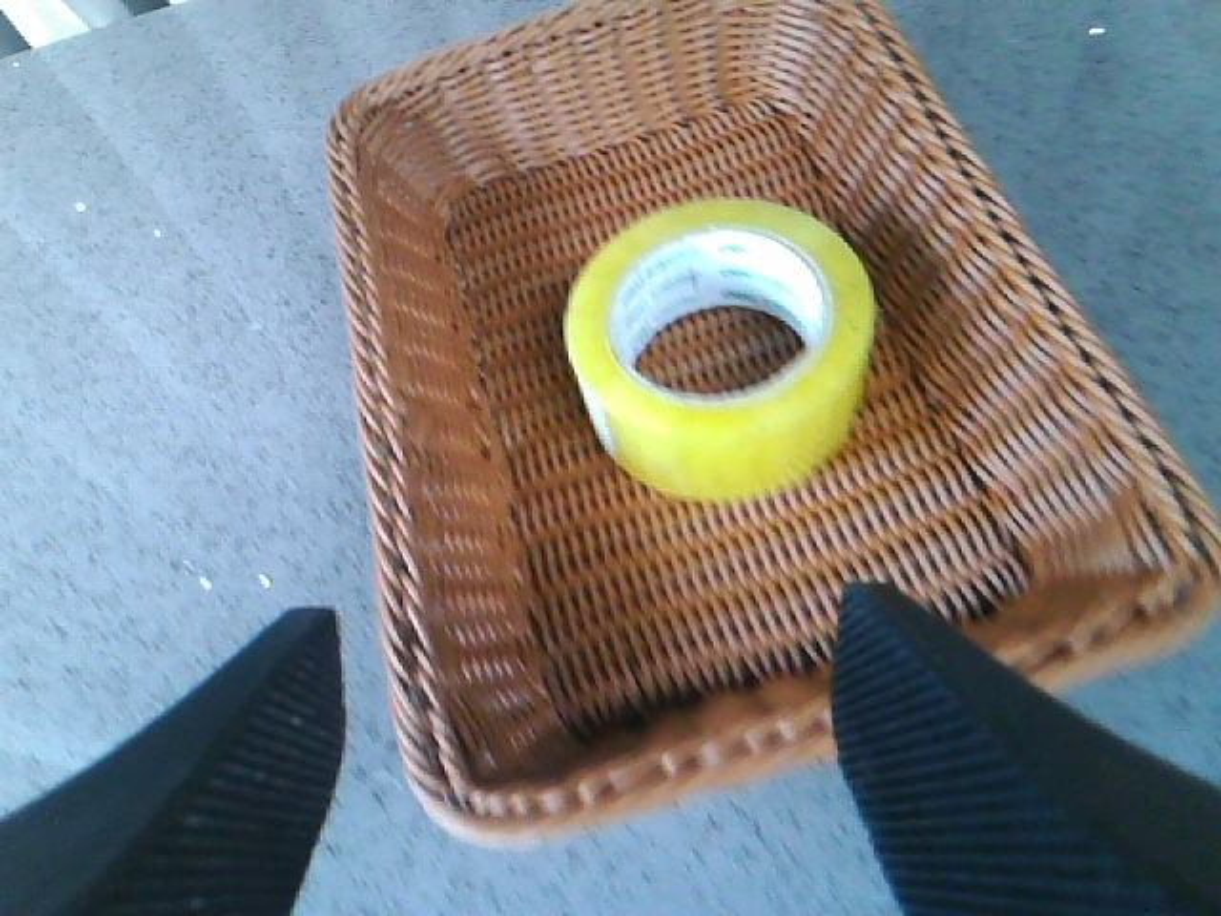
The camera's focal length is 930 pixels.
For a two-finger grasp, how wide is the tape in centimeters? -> 10.5 centimetres
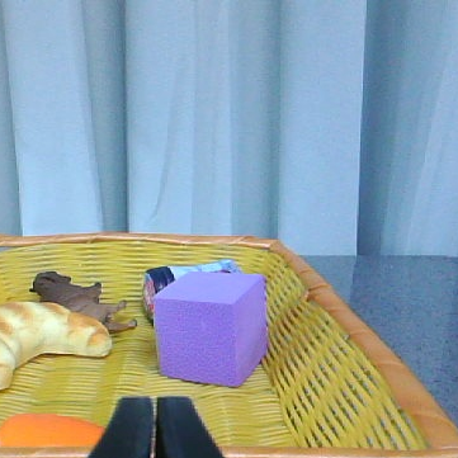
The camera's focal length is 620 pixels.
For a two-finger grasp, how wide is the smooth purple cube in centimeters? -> 8.1 centimetres
